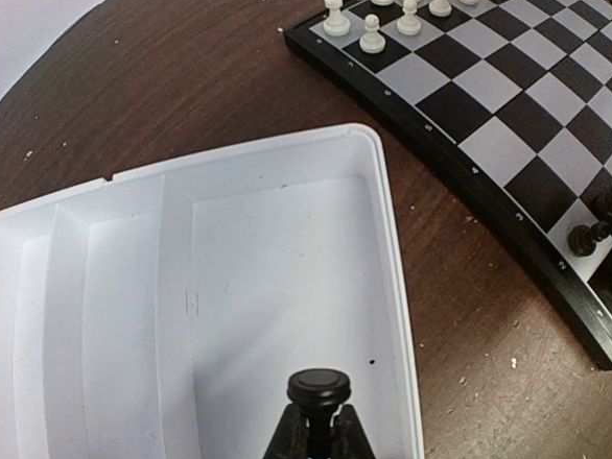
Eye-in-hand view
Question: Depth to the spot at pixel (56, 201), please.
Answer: approx. 17.2 cm

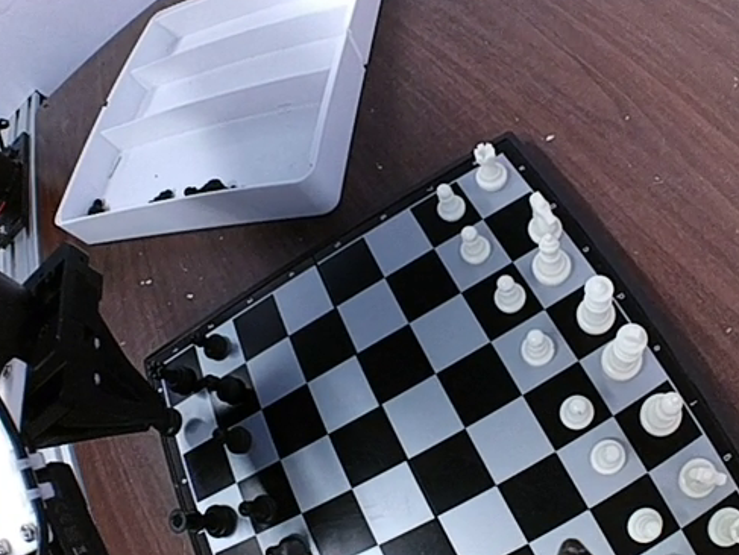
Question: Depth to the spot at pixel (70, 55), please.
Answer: approx. 65.9 cm

